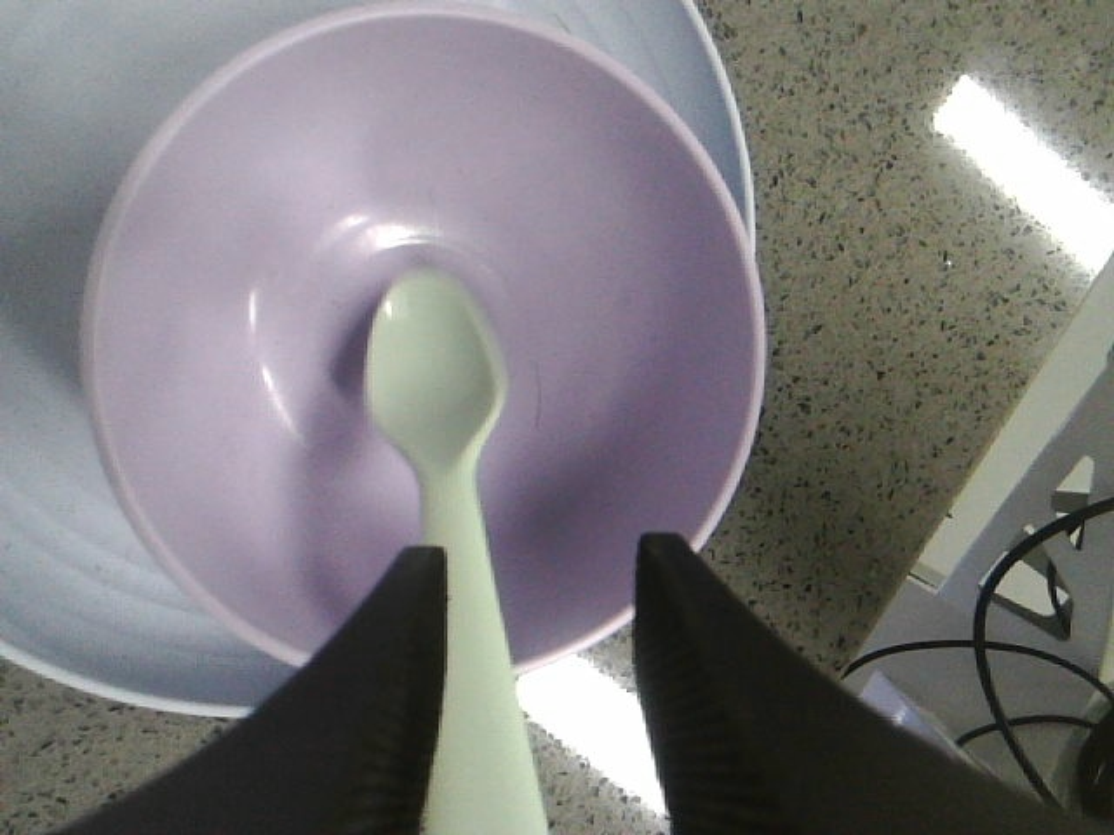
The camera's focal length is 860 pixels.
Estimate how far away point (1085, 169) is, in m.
0.255
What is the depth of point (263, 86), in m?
0.146
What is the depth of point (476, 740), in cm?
14.0
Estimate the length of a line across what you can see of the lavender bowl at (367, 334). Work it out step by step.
Actual size ≈ 11.9 cm
Opposite edges: (84, 328), (763, 343)
Size in the image = √((763 − 84)² + (343 − 328)²) = 679 px
